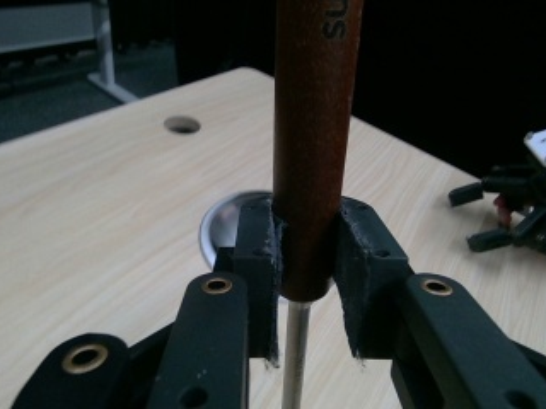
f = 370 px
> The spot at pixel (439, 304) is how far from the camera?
The spot at pixel (439, 304) lies at roughly 6.5cm from the camera.
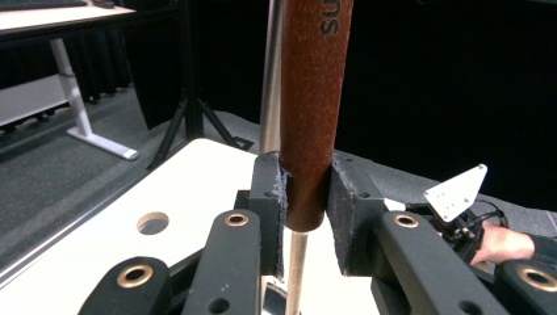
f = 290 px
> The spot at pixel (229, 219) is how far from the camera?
The spot at pixel (229, 219) lies at roughly 7.1cm from the camera.
